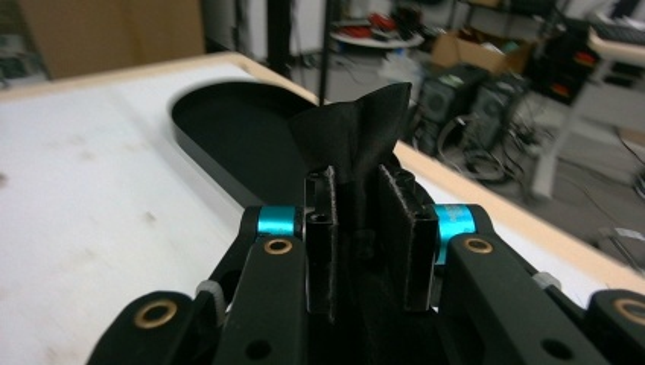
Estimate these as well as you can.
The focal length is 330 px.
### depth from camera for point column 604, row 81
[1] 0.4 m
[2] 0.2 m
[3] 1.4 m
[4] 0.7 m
[3] 1.4 m

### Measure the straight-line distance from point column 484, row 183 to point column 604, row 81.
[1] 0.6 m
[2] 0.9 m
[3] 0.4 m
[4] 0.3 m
[1] 0.6 m

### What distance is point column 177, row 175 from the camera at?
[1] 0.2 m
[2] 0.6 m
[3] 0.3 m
[3] 0.3 m

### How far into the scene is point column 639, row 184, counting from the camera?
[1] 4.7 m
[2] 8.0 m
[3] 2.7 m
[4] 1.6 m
[4] 1.6 m

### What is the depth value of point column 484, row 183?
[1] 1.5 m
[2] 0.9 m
[1] 1.5 m

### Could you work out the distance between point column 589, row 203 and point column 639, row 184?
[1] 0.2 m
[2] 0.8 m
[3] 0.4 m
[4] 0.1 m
[3] 0.4 m

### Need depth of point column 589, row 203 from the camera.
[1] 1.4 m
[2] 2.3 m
[1] 1.4 m

